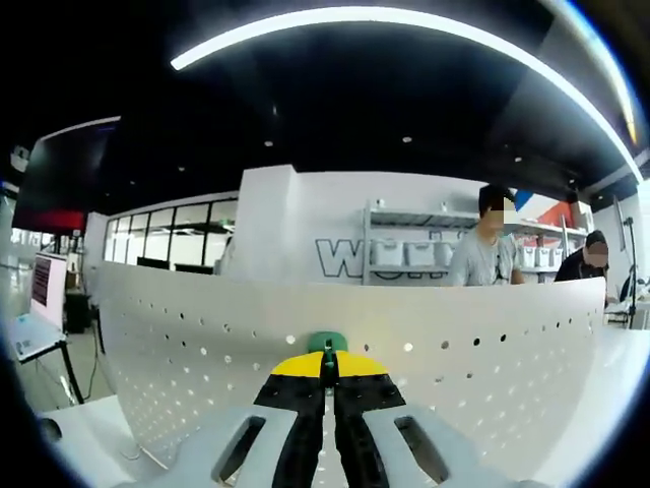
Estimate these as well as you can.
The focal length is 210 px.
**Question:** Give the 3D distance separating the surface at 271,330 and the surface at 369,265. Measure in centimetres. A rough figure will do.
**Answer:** Around 188 centimetres.

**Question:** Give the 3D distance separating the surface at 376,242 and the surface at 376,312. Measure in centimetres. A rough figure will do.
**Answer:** Around 189 centimetres.

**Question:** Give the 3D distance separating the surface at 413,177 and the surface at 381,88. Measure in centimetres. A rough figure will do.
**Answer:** Around 141 centimetres.

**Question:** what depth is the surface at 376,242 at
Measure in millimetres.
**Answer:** The surface at 376,242 sits about 1970 millimetres away.

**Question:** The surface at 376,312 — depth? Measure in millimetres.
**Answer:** Around 127 millimetres.

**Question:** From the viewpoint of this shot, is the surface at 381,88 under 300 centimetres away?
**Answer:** yep

